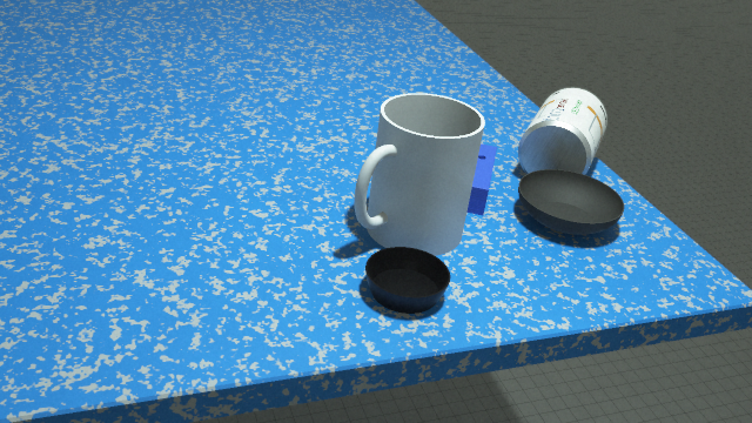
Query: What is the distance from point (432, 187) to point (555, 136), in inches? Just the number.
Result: 7.8
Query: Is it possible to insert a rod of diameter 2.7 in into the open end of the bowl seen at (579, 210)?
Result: yes
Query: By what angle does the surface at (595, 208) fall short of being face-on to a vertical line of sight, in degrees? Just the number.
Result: 34
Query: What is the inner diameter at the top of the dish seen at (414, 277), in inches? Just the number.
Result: 2.6
